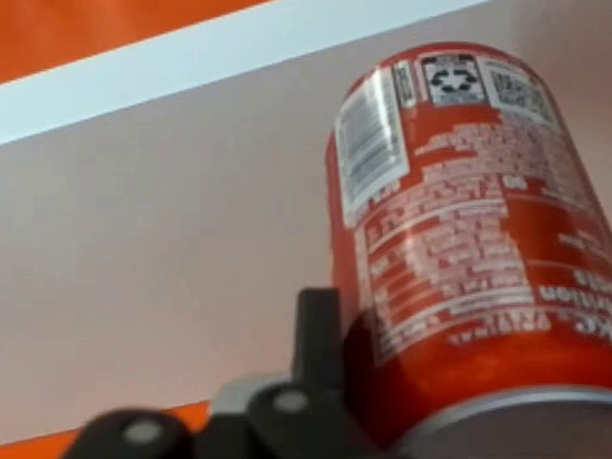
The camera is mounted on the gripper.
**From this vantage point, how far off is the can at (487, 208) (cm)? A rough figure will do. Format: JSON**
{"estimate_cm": 16}

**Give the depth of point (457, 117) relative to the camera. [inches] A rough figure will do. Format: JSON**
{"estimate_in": 7}

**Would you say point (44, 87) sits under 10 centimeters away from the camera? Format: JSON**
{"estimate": false}

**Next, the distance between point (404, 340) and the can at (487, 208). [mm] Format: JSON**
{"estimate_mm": 29}

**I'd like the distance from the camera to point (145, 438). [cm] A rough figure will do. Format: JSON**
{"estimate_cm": 12}

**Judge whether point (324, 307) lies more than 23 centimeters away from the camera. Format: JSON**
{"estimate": false}

